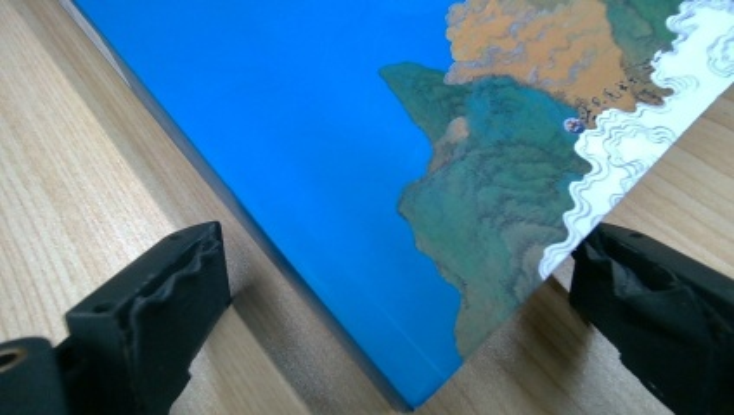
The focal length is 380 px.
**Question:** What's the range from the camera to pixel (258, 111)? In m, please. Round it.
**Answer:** Depth: 0.08 m.

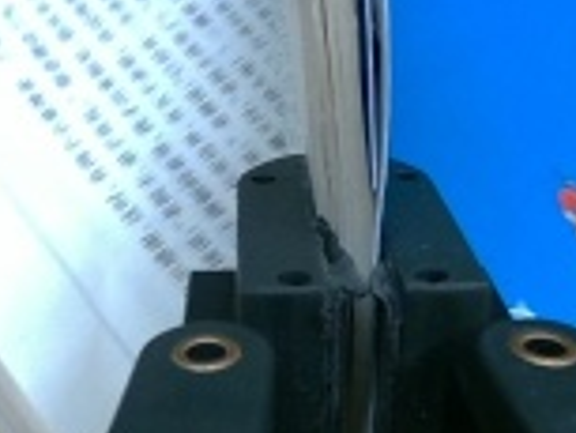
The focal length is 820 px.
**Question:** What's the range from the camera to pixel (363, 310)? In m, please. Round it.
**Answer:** Depth: 0.09 m.

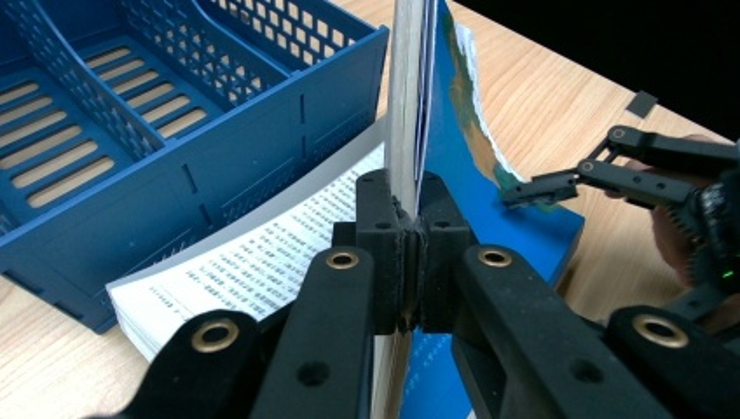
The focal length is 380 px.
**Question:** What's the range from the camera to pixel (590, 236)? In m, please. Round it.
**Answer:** Depth: 0.30 m.

